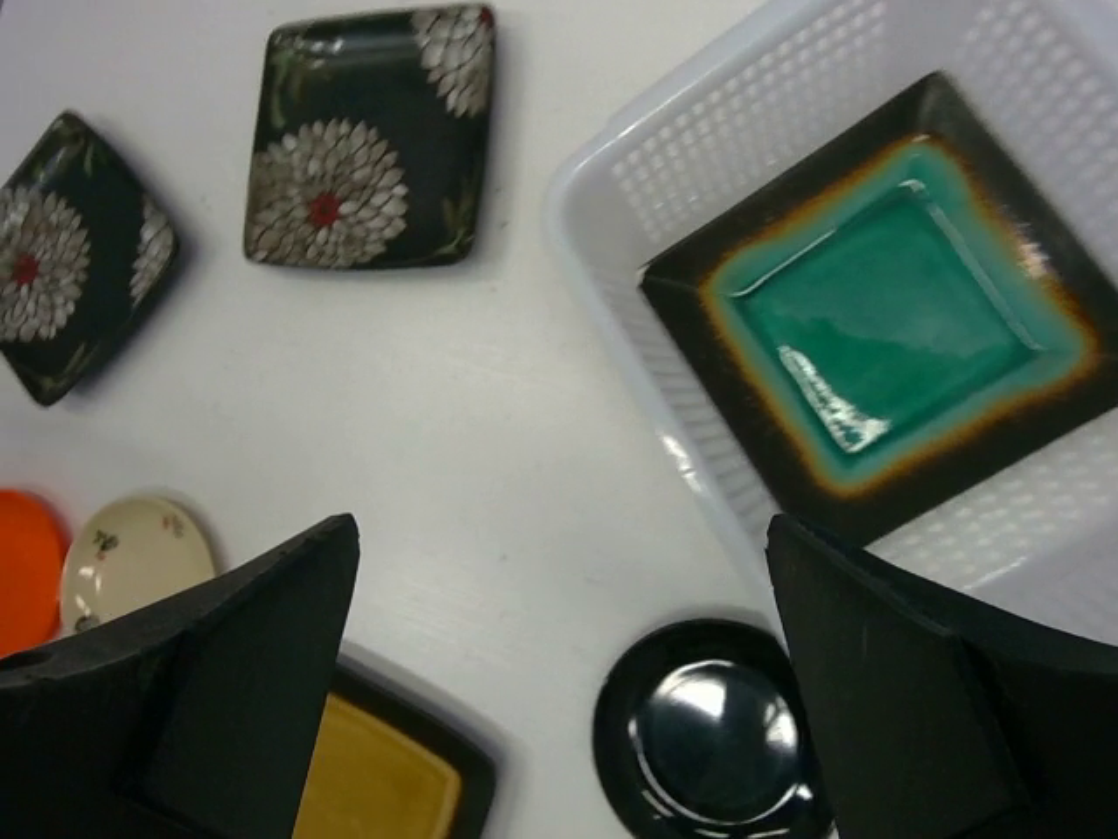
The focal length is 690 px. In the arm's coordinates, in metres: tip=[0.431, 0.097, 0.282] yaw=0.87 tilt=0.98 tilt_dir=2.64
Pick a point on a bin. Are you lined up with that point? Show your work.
Bin: pixel (699, 149)
Going straight down, the gripper lands at: (696, 509)
Gap right in the image ~ 0.014 m
Gap up in the image ~ 0.204 m
Image right, in the arm's axes = (cos(yaw), sin(yaw)) = (cos(0.87), sin(0.87)) = (0.645, 0.764)
Image up, in the arm's axes = (-sin(yaw), cos(yaw)) = (-0.764, 0.645)
Move = gap right * image right + gap up * image up = 0.014 * (0.645, 0.764) + 0.204 * (-0.764, 0.645) = (-0.147, 0.142) m
New position = tip + move = (0.431, 0.097) + (-0.147, 0.142) = (0.284, 0.239) m
Length of the move = sqrt((-0.147)**2 + 0.142**2) = 0.204 m
Lined up (within 0.02 m)? 0.204 >= 0.02, so no
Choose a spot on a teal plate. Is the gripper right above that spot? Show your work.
Teal plate: pixel (883, 332)
Going straight down, the gripper lands at: (696, 509)
Gap right in the image ~ 0.111 m
Gap up in the image ~ 0.101 m
Image right, in the arm's axes = (cos(yaw), sin(yaw)) = (cos(0.87), sin(0.87)) = (0.645, 0.764)
Image up, in the arm's axes = (-sin(yaw), cos(yaw)) = (-0.764, 0.645)
Move = gap right * image right + gap up * image up = 0.111 * (0.645, 0.764) + 0.101 * (-0.764, 0.645) = (-0.006, 0.150) m
New position = tip + move = (0.431, 0.097) + (-0.006, 0.150) = (0.425, 0.247) m
Length of the move = sqrt((-0.006)**2 + 0.150**2) = 0.150 m
Lined up (within 0.02 m)? 0.150 >= 0.02, so no
